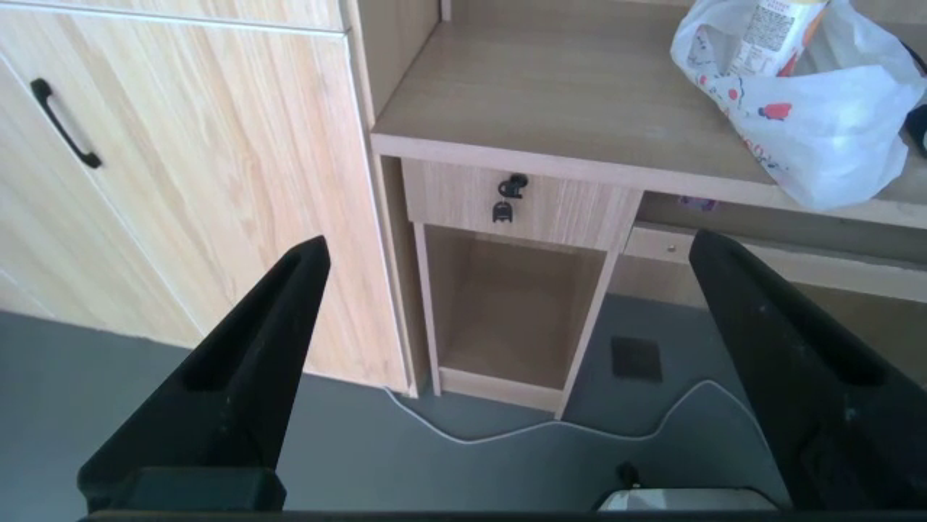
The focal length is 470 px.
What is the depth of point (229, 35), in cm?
46.2
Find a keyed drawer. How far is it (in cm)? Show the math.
Position in the image: (565, 210)
Endpoints: (406, 190), (620, 219)
Span in the image = √((620 - 406)² + (219 - 190)²) = 216 px
Real span ≈ 26.3 cm
Distance from the camera = focal length × real span / span in the image = 470 × 26.3 / 216 = 57.2 cm
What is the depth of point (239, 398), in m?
0.083
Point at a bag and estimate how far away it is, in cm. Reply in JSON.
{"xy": [819, 118], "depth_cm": 41.4}
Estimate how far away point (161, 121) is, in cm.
55.5
